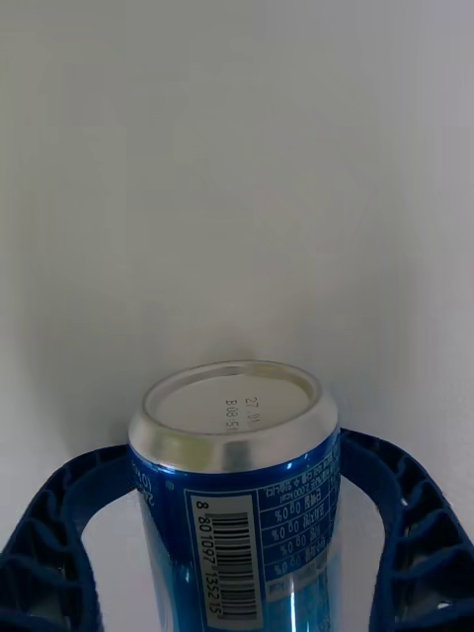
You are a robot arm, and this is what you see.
[INFO] the spot at [436, 84] z distance from camera (centimetres): 10.8
[INFO] range the spot at [213, 266] to the spot at [231, 38] (centimetres): 6.1
[INFO] the spot at [231, 38] z-depth (centimetres): 10.2
[INFO] the spot at [213, 266] depth (centimetres): 11.5
[INFO] the spot at [436, 84] to the spot at [64, 446] straight line (centimetres): 15.5
[INFO] distance camera to the spot at [21, 211] (centimetres): 10.8
[INFO] estimated depth of the spot at [373, 87] (centimetres): 10.7
